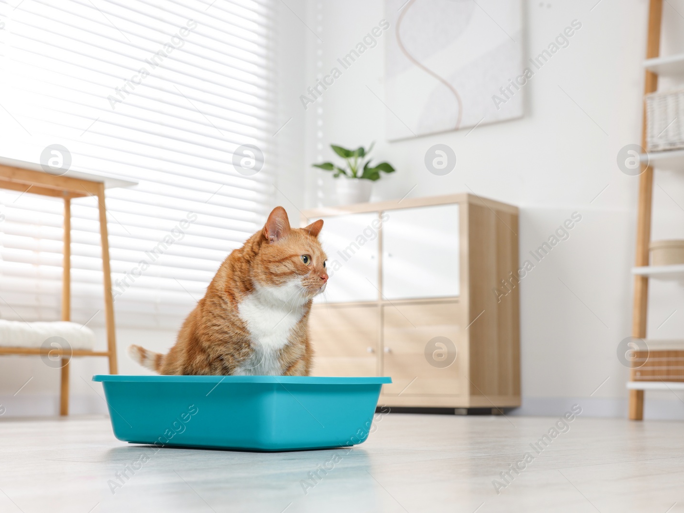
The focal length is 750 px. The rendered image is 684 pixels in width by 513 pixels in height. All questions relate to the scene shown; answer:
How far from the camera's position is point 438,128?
345cm

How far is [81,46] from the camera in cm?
300

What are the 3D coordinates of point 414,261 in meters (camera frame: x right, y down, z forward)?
(0.30, 0.02, 3.07)

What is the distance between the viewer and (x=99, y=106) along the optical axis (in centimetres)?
303

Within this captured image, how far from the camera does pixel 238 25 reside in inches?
145

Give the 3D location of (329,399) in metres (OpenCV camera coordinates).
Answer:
(-0.02, 0.23, 1.21)

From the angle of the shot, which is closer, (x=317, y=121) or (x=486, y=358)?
(x=486, y=358)

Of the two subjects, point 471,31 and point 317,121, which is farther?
point 317,121

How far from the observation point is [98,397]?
2.94 metres

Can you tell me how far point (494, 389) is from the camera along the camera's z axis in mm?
2998

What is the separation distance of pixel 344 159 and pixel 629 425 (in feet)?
6.55

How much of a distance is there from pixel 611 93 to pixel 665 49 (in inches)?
9.9

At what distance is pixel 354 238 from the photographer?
3.26 meters

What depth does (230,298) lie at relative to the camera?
1.25 m

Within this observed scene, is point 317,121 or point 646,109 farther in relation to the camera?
point 317,121

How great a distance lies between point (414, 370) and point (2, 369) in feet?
5.03

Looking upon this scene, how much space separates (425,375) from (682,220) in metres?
1.14

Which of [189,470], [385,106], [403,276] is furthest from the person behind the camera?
[385,106]

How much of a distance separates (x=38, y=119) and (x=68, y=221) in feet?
1.35

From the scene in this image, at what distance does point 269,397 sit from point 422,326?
192 cm

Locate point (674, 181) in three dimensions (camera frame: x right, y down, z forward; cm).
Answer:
(126, -29, 284)

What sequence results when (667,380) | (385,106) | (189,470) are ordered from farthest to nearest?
(385,106)
(667,380)
(189,470)

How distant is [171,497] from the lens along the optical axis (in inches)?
29.9
